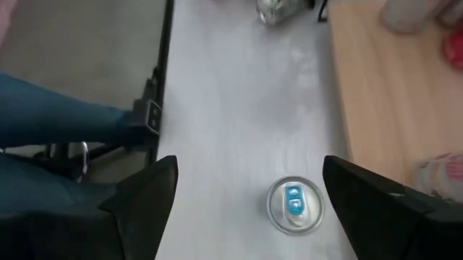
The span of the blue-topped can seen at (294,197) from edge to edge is 5.1 centimeters.
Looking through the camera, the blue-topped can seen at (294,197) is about 20.8 centimeters away.
